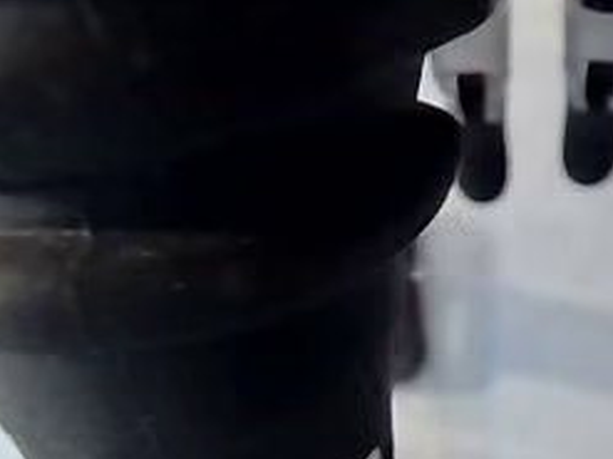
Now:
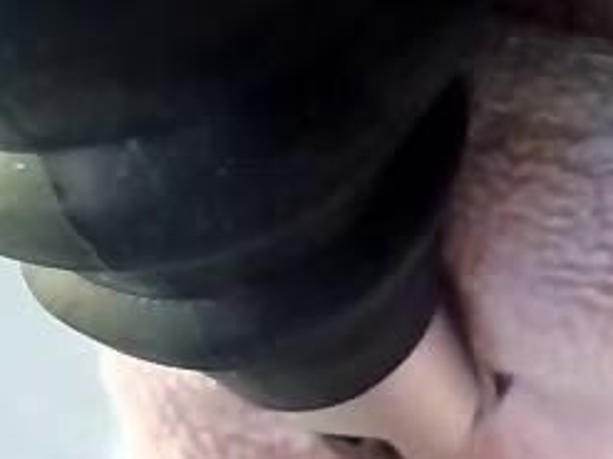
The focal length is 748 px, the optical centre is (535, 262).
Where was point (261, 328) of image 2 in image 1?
moved
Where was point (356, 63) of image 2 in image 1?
on the gripper
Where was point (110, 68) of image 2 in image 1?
on the gripper
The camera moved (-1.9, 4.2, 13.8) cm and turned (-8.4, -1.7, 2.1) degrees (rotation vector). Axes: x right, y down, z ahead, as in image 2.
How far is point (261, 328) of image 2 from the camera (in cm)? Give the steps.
Match in image 1: it moved, so can't triangulate
Depth by eye ≈ 6.5 cm
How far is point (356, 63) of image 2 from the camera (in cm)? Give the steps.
Match in image 1: it moves with the camera, so can't triangulate
Depth by eye ≈ 6.1 cm
